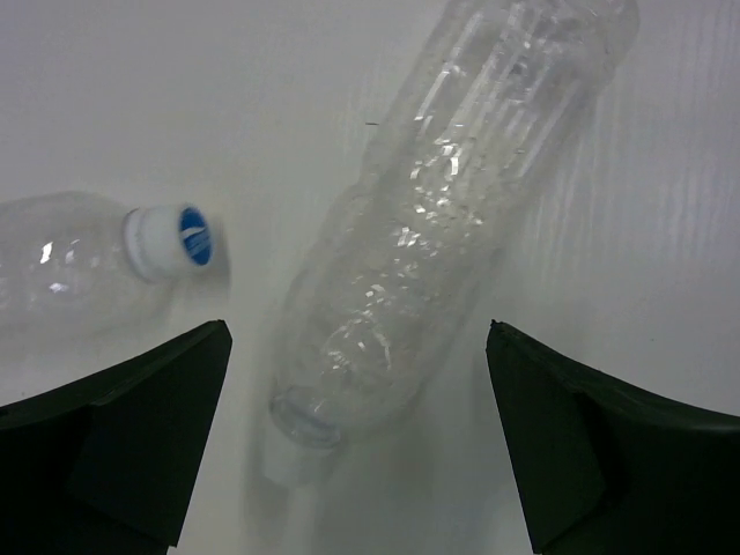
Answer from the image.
the spot at pixel [205, 36] z distance from camera (cm): 21.3
distance camera to the spot at pixel [398, 357] (cm): 20.4
depth to the spot at pixel [613, 320] (cm): 19.0
depth to the spot at pixel [194, 21] (cm): 21.4
